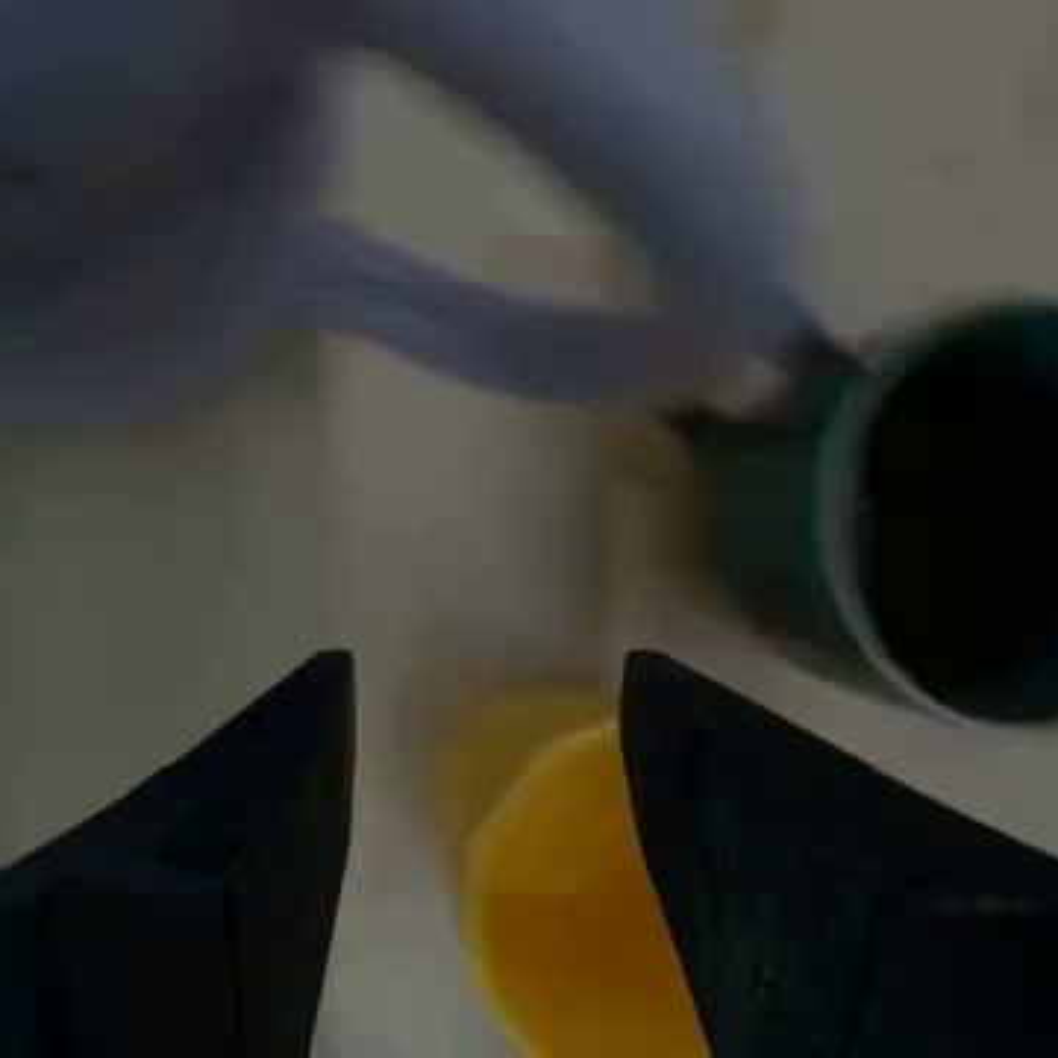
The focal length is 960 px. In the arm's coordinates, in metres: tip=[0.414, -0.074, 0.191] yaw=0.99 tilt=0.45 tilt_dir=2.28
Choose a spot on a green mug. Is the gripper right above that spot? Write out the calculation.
Green mug: pixel (971, 533)
Spot straight below the gripper: (374, 650)
Error right in the picture ≈ 0.172 m
Error up in the picture ≈ 0.033 m
Picture right, in the arm's axes = (cos(yaw), sin(yaw)) = (cos(0.99), sin(0.99)) = (0.549, 0.836)
Picture up, in the arm's axes = (-sin(yaw), cos(yaw)) = (-0.836, 0.549)
Move = error right × picture right + error up × picture up = 0.172 × (0.549, 0.836) + 0.033 × (-0.836, 0.549) = (0.067, 0.162) m
Goal = tip + move = (0.414, -0.074) + (0.067, 0.162) = (0.481, 0.088) m
Length of the move = √(0.067² + 0.162²) = 0.175 m
Lined up (within 0.02 m)? 0.175 ≥ 0.02, so no
